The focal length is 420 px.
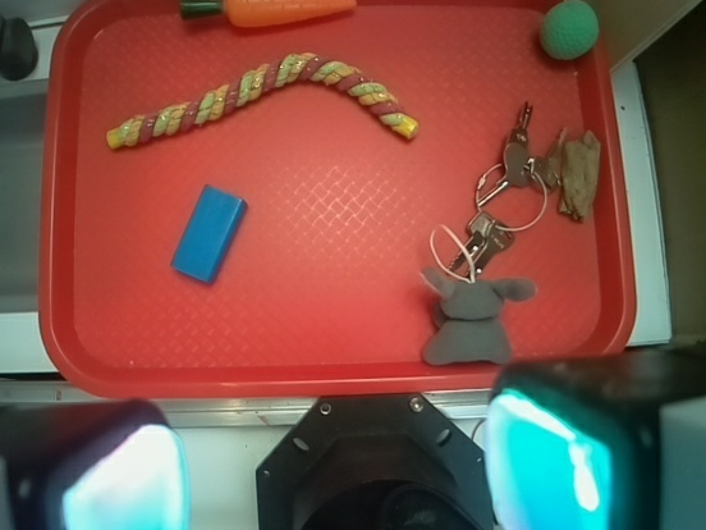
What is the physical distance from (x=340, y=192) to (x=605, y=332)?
0.683 feet

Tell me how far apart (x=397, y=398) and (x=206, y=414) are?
126 mm

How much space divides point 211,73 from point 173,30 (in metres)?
0.047

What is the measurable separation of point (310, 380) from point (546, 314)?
0.557 feet

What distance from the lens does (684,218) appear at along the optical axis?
0.959ft

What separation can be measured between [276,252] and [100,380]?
14.2 centimetres

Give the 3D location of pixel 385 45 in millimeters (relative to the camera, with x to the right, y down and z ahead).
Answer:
(24, -161, 310)

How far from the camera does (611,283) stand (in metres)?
0.293

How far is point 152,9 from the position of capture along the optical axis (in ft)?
0.978

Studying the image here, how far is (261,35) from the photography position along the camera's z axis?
30.5 cm

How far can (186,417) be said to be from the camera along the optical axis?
0.272m

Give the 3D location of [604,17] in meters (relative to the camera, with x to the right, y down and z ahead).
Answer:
(0.185, -0.183, 0.300)

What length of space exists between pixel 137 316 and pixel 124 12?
225 mm

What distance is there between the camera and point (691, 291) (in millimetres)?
289

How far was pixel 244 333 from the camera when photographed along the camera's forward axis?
0.923ft

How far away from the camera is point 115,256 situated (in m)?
0.282

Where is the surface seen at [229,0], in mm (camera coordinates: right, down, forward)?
(-86, -185, 286)

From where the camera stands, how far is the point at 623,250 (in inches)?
11.44
